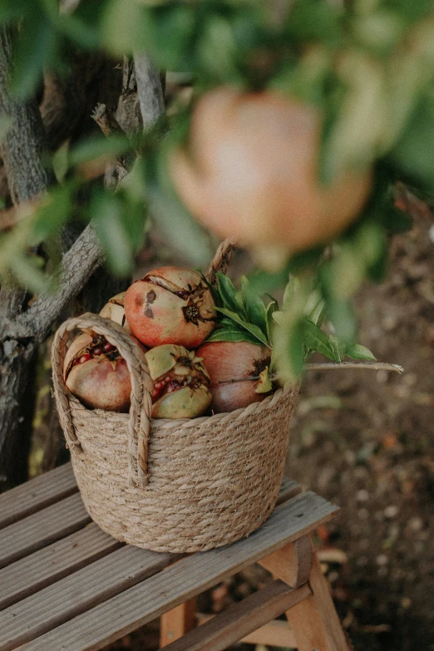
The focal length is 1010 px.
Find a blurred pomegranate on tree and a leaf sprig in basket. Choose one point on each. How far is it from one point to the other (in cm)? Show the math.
Blurred pomegranate on tree: pixel (263, 172), depth ≈ 53.0 cm
Leaf sprig in basket: pixel (271, 324), depth ≈ 104.6 cm
Gap in the image plane ≈ 8.6 cm
Depth gap = 104.6 - 53.0 = 51.6 cm
Straight-line distance = sqrt(gap in the image plane^2 + depth gap^2) = sqrt(8.6^2 + 51.6^2) = 52.3 cm
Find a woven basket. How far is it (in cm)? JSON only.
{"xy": [172, 458], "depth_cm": 96.2}
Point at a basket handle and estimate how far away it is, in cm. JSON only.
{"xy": [136, 389], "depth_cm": 91.2}
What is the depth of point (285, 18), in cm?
54.1
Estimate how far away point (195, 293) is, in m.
1.038
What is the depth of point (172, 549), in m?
1.030
